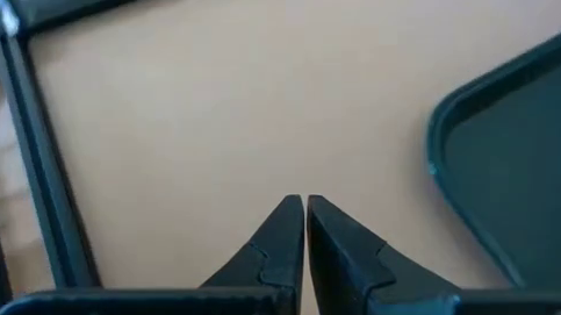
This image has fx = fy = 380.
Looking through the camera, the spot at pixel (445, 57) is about 13 in away.
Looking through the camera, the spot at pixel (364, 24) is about 13 in away.
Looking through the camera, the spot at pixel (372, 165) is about 11 in away.
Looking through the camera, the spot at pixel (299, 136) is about 11 in away.
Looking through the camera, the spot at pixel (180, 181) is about 10 in away.
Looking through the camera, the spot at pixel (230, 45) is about 12 in away.
